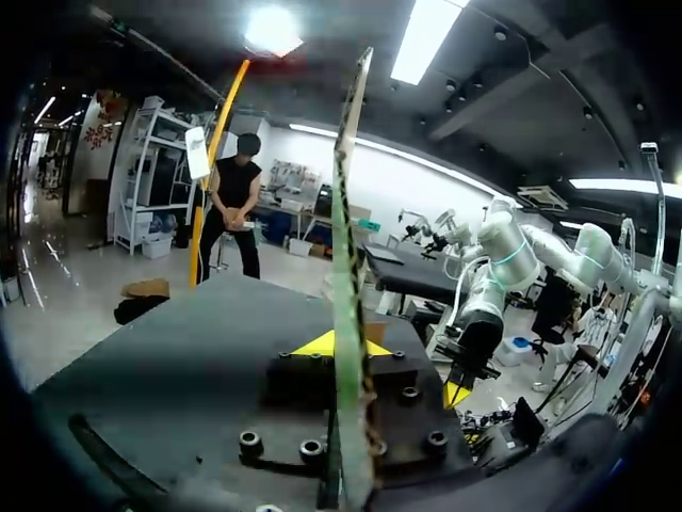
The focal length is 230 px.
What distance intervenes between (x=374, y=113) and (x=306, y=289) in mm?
3829

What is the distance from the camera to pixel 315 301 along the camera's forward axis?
0.700m

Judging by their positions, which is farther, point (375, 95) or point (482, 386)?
point (375, 95)

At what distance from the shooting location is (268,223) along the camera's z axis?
436.6 cm

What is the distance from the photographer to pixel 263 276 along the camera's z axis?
2.728 metres

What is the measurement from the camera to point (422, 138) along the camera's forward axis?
4216mm

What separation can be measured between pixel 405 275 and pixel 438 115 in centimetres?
358.4

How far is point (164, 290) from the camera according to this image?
148.4 centimetres

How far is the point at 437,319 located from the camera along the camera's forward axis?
6.455 ft

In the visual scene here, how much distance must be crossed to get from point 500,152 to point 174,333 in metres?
5.600

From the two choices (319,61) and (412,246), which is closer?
(319,61)

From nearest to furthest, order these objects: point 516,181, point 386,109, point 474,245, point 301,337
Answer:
point 301,337 → point 474,245 → point 386,109 → point 516,181

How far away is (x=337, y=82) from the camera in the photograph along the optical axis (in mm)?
3148

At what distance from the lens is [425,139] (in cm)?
421.9

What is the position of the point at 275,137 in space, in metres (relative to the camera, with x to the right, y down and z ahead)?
(-1.561, -2.627, 4.591)

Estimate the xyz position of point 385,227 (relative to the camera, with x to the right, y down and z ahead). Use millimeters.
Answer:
(916, -492, 4804)

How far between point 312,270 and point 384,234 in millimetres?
2010
